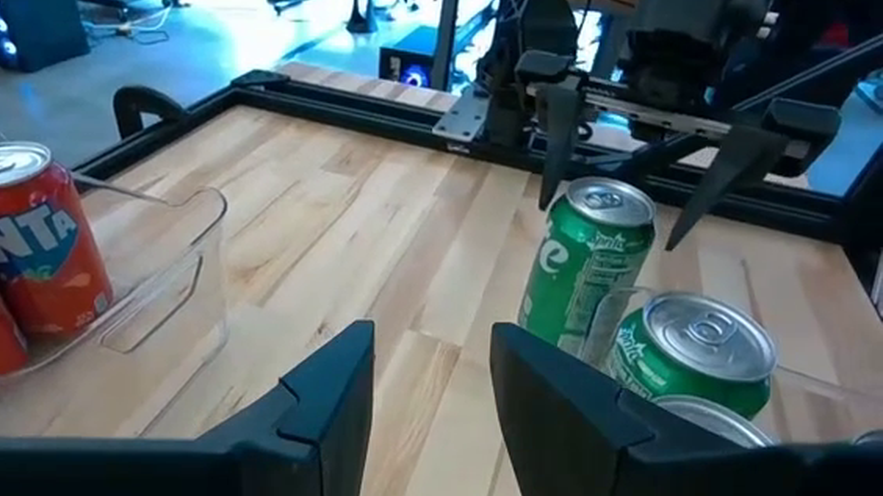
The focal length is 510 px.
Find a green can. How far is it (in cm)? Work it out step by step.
Pixel: (598, 229)
Edge pixels: (541, 242), (632, 284)
Size in the image = √((632 - 541)² + (284 - 242)²) = 100 px
Actual size ≈ 5.6 cm
Distance from the camera = focal length × actual size / size in the image = 510 × 5.6 / 100 = 28.6 cm
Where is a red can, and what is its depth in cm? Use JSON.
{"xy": [11, 197], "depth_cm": 28.6}
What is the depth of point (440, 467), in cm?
30.2
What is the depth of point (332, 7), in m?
4.674
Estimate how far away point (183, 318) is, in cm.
38.3
